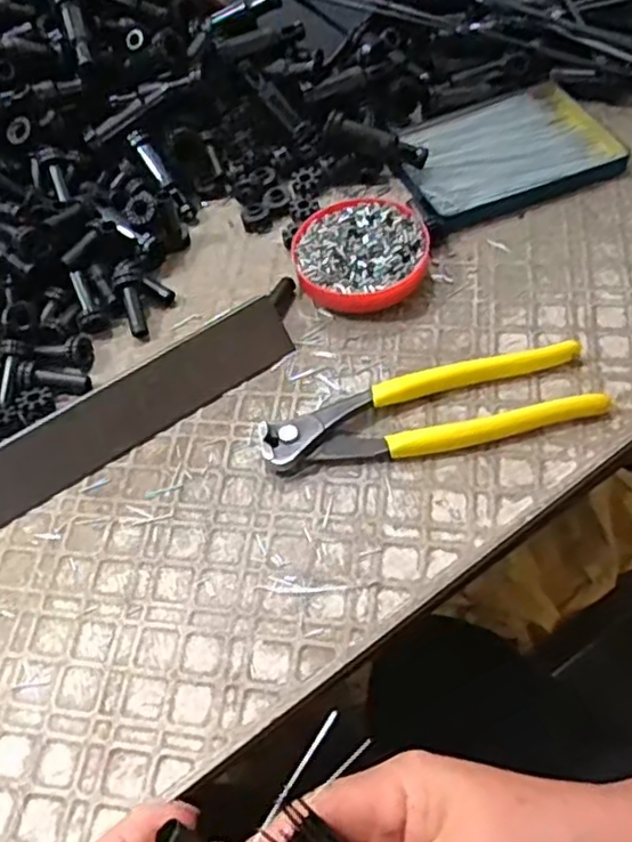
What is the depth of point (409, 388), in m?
0.365
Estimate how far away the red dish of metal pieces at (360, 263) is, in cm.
43.0
